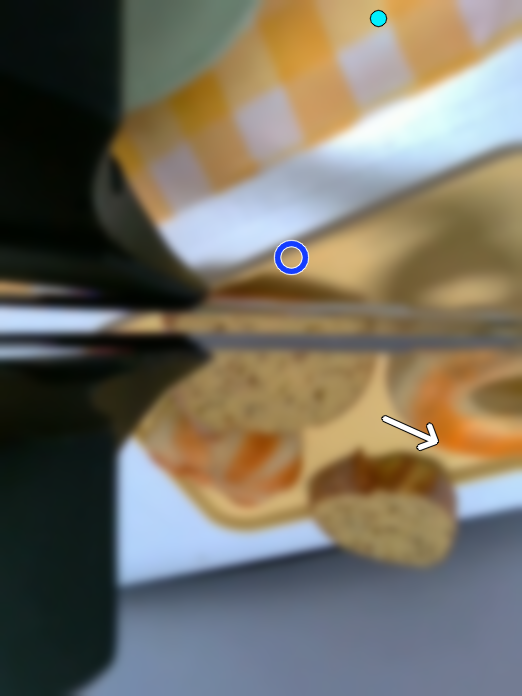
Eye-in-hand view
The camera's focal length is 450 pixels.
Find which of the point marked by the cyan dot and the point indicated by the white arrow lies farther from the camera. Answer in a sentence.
The point indicated by the white arrow, it's more distant.
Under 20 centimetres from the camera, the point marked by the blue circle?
No
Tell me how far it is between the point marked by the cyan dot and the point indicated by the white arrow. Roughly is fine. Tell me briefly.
Around 19 centimetres, point to point.
